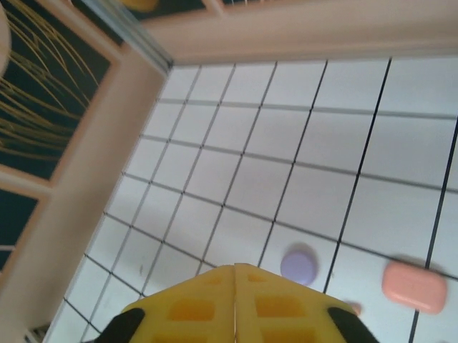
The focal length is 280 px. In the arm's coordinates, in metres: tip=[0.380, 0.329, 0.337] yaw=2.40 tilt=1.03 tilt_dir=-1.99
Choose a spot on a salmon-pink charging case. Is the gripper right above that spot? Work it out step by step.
Salmon-pink charging case: at (418, 289)
Going straight down, the gripper lands at: (360, 308)
Gap right in the image ≈ 0.066 m
Gap up in the image ≈ 0.016 m
Image right, in the arm's axes = (cos(yaw), sin(yaw)) = (cos(2.40), sin(2.40)) = (-0.737, 0.675)
Image up, in the arm's axes = (-sin(yaw), cos(yaw)) = (-0.675, -0.737)
Move = gap right × image right + gap up × image up = 0.066 × (-0.737, 0.675) + 0.016 × (-0.675, -0.737) = (-0.059, 0.033) m
Goal = tip + move = (0.380, 0.329) + (-0.059, 0.033) = (0.321, 0.362) m
Length of the move = √((-0.059)² + 0.033²) = 0.068 m
Lined up (within 0.02 m)? 0.068 ≥ 0.02, so no
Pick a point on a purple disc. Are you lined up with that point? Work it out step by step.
Purple disc: at (298, 267)
Going straight down, the gripper lands at: (360, 308)
Gap right in the image ≈ -0.065 m
Gap up in the image ≈ 0.052 m
Image right, in the arm's axes = (cos(yaw), sin(yaw)) = (cos(2.40), sin(2.40)) = (-0.737, 0.675)
Image up, in the arm's axes = (-sin(yaw), cos(yaw)) = (-0.675, -0.737)
Move = gap right × image right + gap up × image up = -0.065 × (-0.737, 0.675) + 0.052 × (-0.675, -0.737) = (0.013, -0.082) m
Goal = tip + move = (0.380, 0.329) + (0.013, -0.082) = (0.393, 0.247) m
Length of the move = √(0.013² + (-0.082)²) = 0.083 m
Lined up (within 0.02 m)? 0.083 ≥ 0.02, so no
